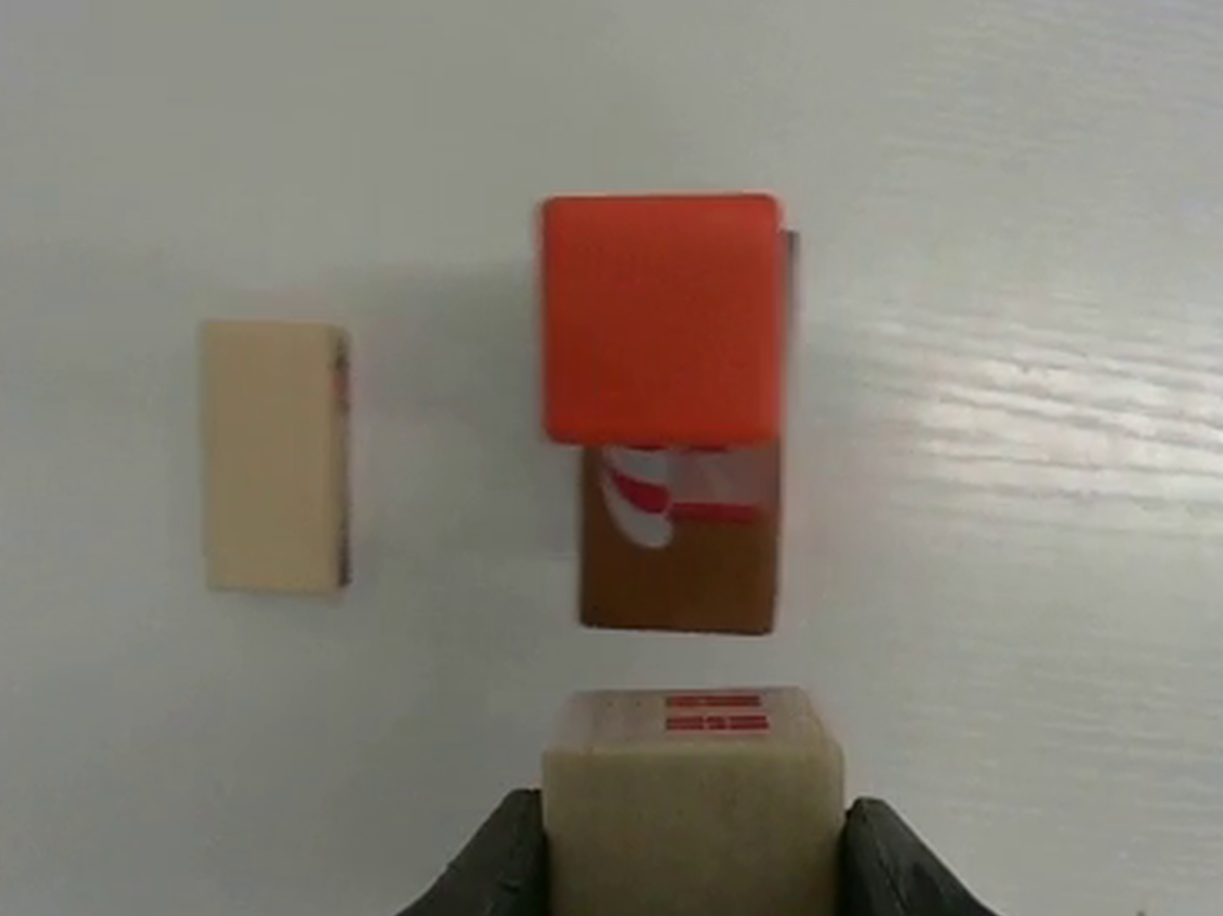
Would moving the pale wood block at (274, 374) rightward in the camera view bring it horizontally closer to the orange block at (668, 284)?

Yes.

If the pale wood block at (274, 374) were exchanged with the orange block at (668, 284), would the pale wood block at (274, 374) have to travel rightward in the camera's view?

Yes.

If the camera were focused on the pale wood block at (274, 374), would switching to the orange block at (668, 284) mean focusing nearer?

Yes.

